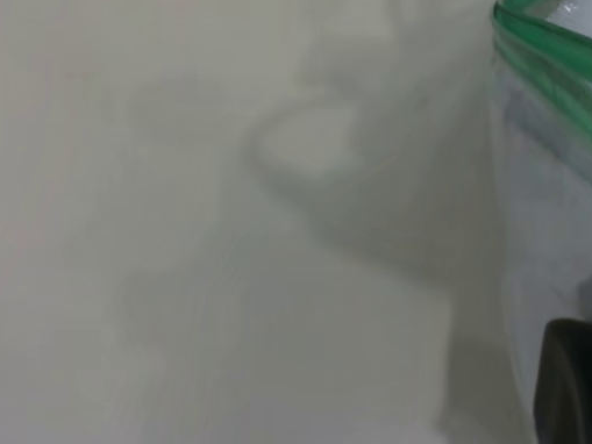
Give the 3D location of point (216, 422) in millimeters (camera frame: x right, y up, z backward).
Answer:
(-28, -72, -261)

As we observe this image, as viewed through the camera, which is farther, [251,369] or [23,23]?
[23,23]

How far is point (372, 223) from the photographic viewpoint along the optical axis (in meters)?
0.282

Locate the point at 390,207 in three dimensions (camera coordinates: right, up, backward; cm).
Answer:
(3.8, 0.6, -28.4)

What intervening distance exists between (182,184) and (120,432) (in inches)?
4.00

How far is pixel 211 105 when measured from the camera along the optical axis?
1.047ft

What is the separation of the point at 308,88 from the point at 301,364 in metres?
0.123

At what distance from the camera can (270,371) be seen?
0.265 meters

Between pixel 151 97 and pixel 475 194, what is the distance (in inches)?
5.94

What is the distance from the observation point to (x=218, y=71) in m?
0.326

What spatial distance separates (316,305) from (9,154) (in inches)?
6.20

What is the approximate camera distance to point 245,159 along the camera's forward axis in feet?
0.999

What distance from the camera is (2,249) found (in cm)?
30.6

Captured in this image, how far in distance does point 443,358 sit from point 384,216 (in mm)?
61

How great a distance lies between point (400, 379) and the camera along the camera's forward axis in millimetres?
256

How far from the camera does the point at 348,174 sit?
0.962 feet

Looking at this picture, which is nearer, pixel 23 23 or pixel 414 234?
pixel 414 234

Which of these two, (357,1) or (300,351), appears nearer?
(300,351)

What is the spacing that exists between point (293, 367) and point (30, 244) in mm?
124

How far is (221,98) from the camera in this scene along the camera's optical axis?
32.0 cm

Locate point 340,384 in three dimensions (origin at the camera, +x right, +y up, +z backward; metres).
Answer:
(0.016, -0.059, -0.259)
